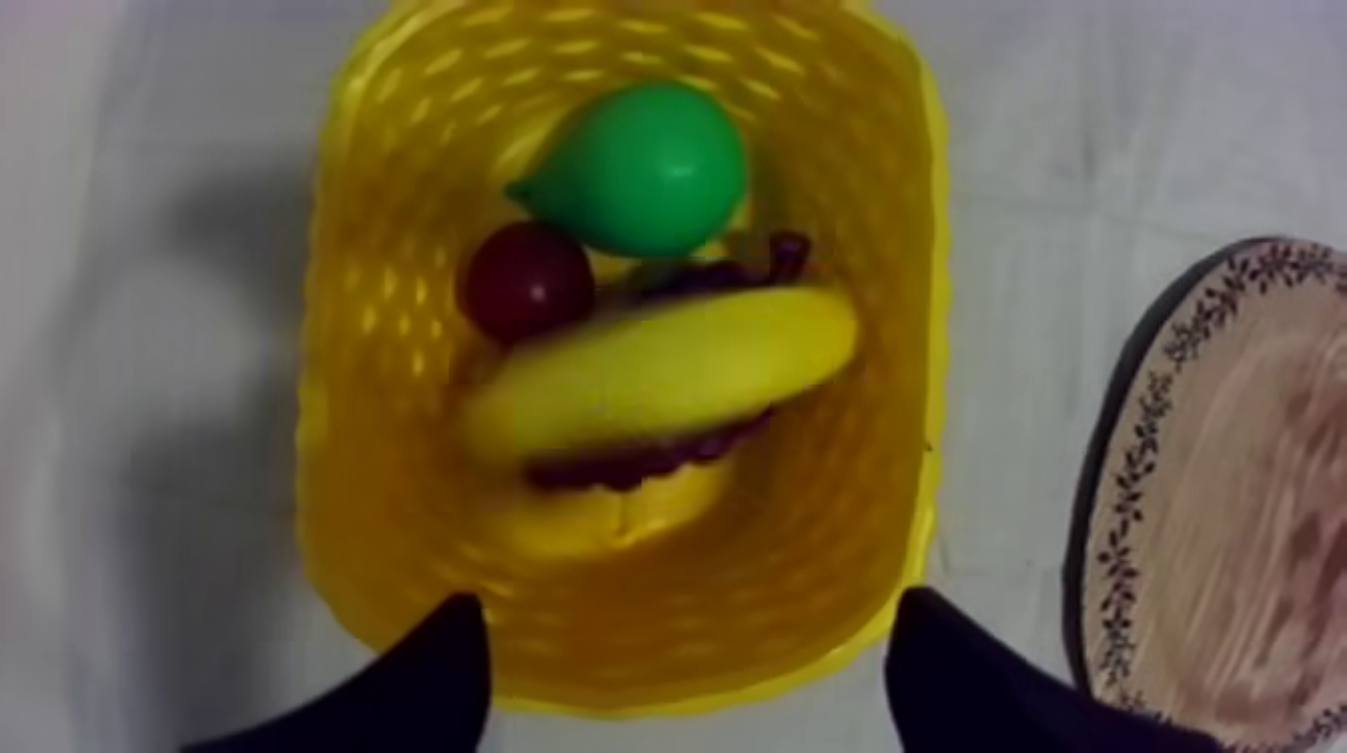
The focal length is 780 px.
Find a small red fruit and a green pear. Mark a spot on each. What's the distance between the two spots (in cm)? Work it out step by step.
Small red fruit: at (526, 281), depth ≈ 28.0 cm
Green pear: at (646, 169), depth ≈ 26.7 cm
Gap in the image plane ≈ 5.9 cm
Depth gap = 28.0 − 26.7 = 1.3 cm
Distance = √(gap in the image plane² + depth gap²) = √(5.9² + 1.3²) = 6.0 cm
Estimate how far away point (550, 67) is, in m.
0.267
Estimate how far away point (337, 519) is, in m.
0.219
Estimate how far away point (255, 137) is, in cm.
33.2
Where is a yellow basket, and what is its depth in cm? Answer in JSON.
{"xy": [361, 501], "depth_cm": 23.6}
